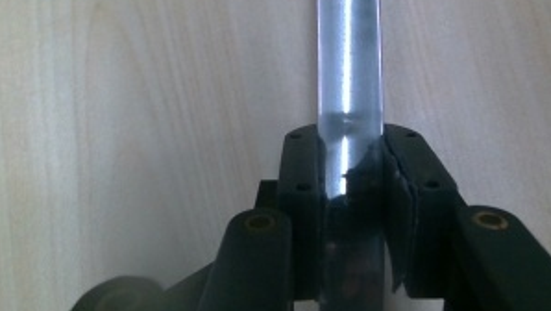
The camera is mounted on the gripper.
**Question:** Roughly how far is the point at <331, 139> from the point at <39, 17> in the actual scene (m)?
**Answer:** 0.098

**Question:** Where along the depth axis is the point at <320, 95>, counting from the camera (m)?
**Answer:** 0.092

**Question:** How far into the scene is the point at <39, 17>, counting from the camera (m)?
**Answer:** 0.125

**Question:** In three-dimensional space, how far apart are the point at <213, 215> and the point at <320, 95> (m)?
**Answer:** 0.047

